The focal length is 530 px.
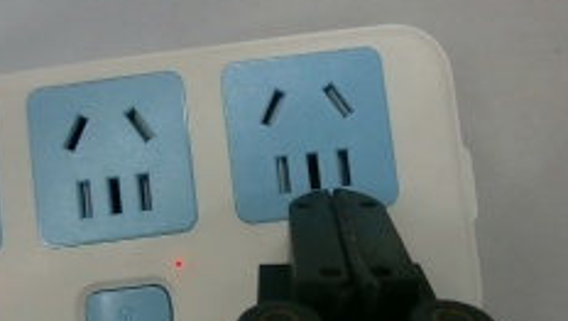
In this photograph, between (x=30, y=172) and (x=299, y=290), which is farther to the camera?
(x=30, y=172)

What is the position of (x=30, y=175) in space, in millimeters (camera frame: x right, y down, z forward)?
(-54, 3, 114)

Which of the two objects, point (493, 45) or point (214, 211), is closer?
point (214, 211)

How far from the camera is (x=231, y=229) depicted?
0.112 meters

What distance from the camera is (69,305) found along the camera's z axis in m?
0.110

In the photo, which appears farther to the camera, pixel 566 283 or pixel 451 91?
pixel 566 283

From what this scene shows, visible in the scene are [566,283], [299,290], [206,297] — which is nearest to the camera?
[299,290]

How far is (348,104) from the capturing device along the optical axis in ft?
0.377

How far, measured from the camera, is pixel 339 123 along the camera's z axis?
114 millimetres

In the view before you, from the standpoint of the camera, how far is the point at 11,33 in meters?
0.150

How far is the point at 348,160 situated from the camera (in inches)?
4.47

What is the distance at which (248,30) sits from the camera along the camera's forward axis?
0.487 ft

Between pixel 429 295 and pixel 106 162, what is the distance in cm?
7.2

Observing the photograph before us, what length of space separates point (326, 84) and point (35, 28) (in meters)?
0.087

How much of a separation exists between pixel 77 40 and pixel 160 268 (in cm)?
7.4

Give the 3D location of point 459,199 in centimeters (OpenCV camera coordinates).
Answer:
(3.8, 0.9, 11.3)

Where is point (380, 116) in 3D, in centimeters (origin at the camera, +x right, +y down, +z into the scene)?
(2.1, -0.9, 11.5)

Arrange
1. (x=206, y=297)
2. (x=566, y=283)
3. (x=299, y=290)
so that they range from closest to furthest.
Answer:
(x=299, y=290)
(x=206, y=297)
(x=566, y=283)

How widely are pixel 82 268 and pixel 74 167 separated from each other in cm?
2.1

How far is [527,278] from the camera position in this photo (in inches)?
5.42

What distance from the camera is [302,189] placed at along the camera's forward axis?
0.113 metres

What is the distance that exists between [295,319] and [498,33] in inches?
4.35
